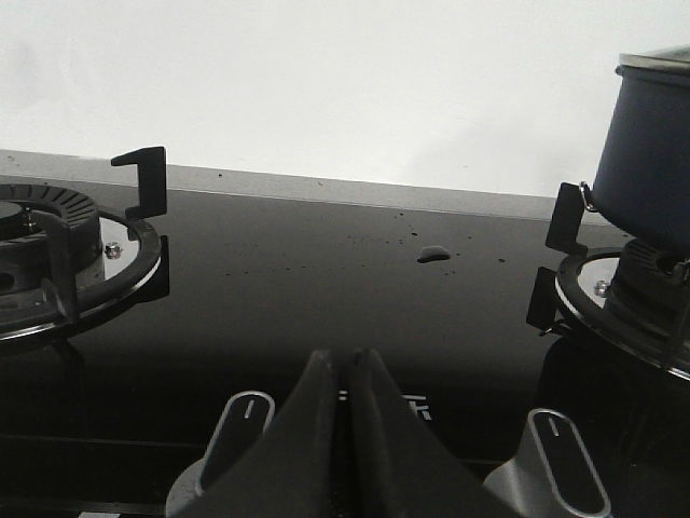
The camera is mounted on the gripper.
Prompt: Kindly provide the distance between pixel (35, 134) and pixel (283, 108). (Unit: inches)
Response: 9.7 inches

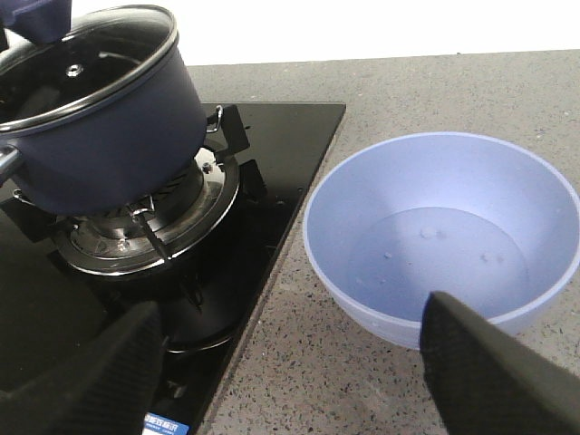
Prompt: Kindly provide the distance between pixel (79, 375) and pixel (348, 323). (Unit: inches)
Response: 9.2 inches

